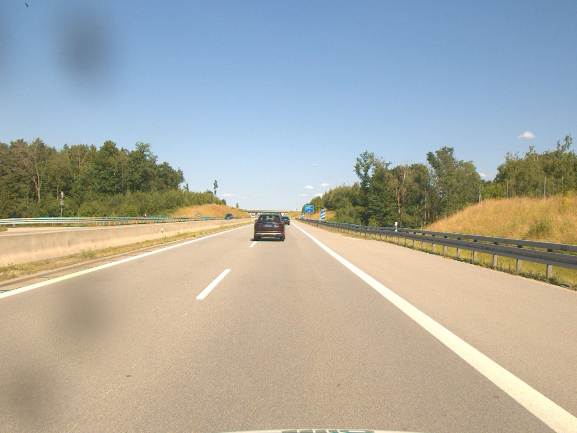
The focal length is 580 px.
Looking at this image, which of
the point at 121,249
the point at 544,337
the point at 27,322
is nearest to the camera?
the point at 544,337

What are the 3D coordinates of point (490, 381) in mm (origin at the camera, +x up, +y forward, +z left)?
(-1578, 5829, -2028)

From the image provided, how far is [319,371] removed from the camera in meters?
5.86

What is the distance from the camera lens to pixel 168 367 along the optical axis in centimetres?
592

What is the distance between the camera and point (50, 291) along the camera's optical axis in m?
11.5

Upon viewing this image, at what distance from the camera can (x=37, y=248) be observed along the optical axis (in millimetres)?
16677

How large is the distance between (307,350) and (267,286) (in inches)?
240

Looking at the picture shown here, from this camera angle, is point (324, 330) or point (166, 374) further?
point (324, 330)

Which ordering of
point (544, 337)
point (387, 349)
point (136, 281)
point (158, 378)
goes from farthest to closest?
point (136, 281)
point (544, 337)
point (387, 349)
point (158, 378)

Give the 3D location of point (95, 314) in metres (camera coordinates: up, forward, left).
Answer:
(-1.43, 8.93, 2.94)

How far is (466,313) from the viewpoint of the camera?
9.38m

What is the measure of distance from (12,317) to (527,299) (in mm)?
8914

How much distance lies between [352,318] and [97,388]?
4.53 meters

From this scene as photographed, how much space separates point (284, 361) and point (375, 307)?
401 cm

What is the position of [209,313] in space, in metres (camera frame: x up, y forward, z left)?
(-1.44, 9.15, 1.24)

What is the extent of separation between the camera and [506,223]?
92.2 ft

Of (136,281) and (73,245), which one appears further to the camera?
(73,245)

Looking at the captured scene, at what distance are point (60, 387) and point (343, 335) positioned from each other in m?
3.63

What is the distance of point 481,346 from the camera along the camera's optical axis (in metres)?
6.96

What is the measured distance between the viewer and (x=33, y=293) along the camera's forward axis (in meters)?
11.2

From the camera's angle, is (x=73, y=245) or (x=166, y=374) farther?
(x=73, y=245)

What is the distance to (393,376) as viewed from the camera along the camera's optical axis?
5.64m

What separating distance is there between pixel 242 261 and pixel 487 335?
12.9 metres
